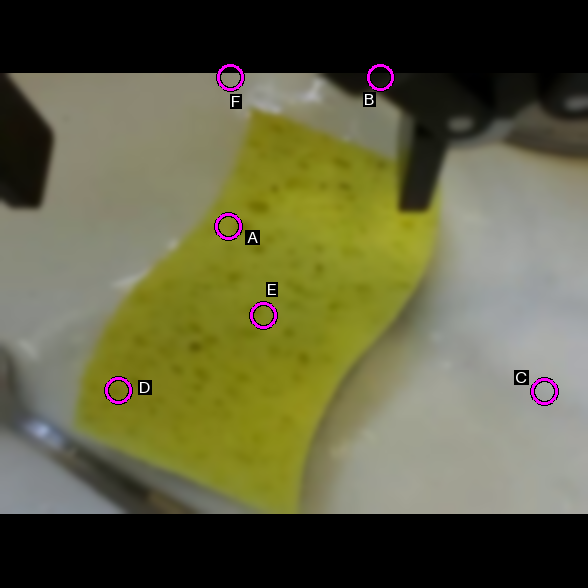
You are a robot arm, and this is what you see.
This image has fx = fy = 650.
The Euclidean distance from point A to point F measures 6.8 centimeters.
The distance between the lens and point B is 9.3 centimeters.
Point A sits 21.1 centimeters from the camera.
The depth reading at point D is 19.5 centimeters.
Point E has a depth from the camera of 20.3 centimeters.
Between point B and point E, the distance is 11.9 centimeters.
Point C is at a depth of 21.0 centimeters.
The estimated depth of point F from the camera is 24.3 centimeters.
